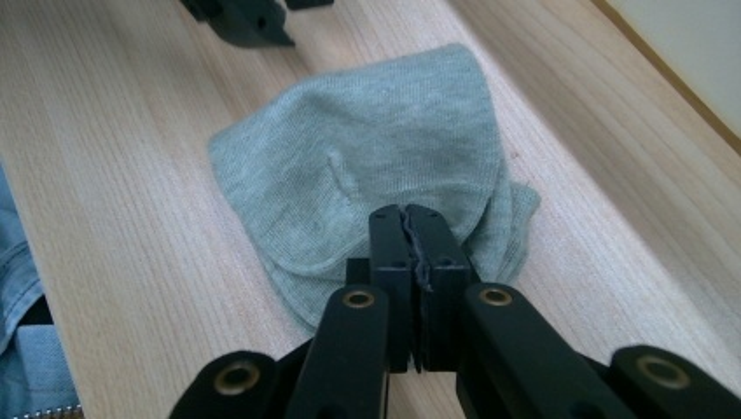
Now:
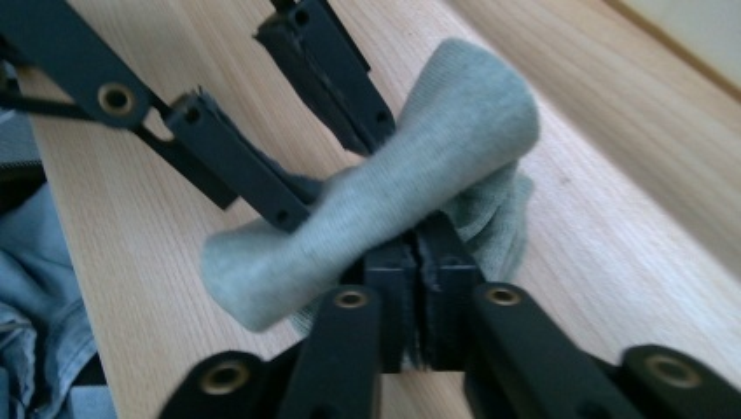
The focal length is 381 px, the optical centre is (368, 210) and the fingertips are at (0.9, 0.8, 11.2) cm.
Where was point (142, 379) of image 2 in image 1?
[93, 328]
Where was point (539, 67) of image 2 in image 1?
[502, 40]
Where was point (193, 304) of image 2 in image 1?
[146, 257]
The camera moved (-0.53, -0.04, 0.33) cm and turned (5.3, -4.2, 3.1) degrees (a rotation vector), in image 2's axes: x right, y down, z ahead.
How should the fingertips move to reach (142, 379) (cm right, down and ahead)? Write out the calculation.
Same point in image 1: (93, 328)
Lens distortion: small
Without the rotation = (93, 328) rotated by (-5.3, 4.2, -3.1) degrees = (132, 375)
Parallax in x = 132 - 142 = -10 px
Pixels from centre = 132 - 368 = -236 px
Depth = (focal length × move right - pixels from centre × move ahead) / parallax = (381 × (-0.53) - (-236) × 0.33) / (-10) = (-201.93 - (-77.88)) / (-10) = -124.05 / (-10) = 12.4 cm
Right of the camera ≈ -7.5 cm
Down from the camera ≈ 5.6 cm
Offset = (right, down, depth) - fingertips = (-7.5, 5.6, 12.4) - (0.9, 0.8, 11.2) = (-8.4, 4.8, 1.2) cm
Between the fingers? no
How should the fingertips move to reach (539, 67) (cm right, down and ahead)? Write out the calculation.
Same point in image 1: (502, 40)
Lens distortion: small
Without the rotation = (502, 40) rotated by (-5.3, 4.2, -3.1) degrees = (520, 69)
Parallax in x = 520 - 539 = -19 px
Pixels from centre = 520 - 368 = 152 px
Depth = (focal length × move right - pixels from centre × move ahead) / parallax = (381 × (-0.53) - 152 × 0.33) / (-19) = (-201.93 - 50.16) / (-19) = -252.09 / (-19) = 13.3 cm
Right of the camera = (x - centre x) × depth / focal length = (539 - 368) × 13.3 / 381 = 6.0 cm
Down from the camera = (y - centre y) × depth / focal length = (67 - 210) × 13.3 / 381 = -5.0 cm
Offset = (right, down, depth) - fingertips = (6.0, -5.0, 13.3) - (0.9, 0.8, 11.2) = (5.1, -5.8, 2.1) cm
Between the fingers? no
